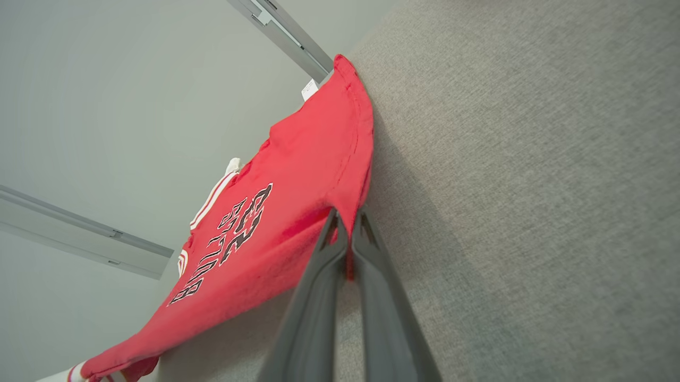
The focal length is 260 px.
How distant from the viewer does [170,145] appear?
2.663ft

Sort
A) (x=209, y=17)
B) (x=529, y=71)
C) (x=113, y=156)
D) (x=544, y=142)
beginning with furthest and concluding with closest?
(x=113, y=156)
(x=209, y=17)
(x=529, y=71)
(x=544, y=142)

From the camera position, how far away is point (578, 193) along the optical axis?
0.108 metres

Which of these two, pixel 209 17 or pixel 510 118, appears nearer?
pixel 510 118

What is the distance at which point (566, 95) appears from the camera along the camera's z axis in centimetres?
12.7

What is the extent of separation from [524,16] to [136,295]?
129.3 centimetres

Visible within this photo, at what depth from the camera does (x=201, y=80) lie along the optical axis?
2.323 ft

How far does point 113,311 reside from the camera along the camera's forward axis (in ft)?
2.899

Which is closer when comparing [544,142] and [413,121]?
[544,142]

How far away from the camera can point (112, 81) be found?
26.27 inches

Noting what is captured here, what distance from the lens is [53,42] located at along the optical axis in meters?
0.578

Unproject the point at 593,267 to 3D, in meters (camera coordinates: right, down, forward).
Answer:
(0.098, 0.030, 0.096)

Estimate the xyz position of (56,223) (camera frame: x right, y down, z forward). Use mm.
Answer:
(-1029, 124, 906)

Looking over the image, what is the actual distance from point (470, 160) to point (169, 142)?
905 mm

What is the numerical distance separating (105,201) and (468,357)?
1.185 metres

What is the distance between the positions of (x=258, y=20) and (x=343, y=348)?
2.413 ft

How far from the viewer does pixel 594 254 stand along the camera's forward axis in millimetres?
97

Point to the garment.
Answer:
(297, 212)
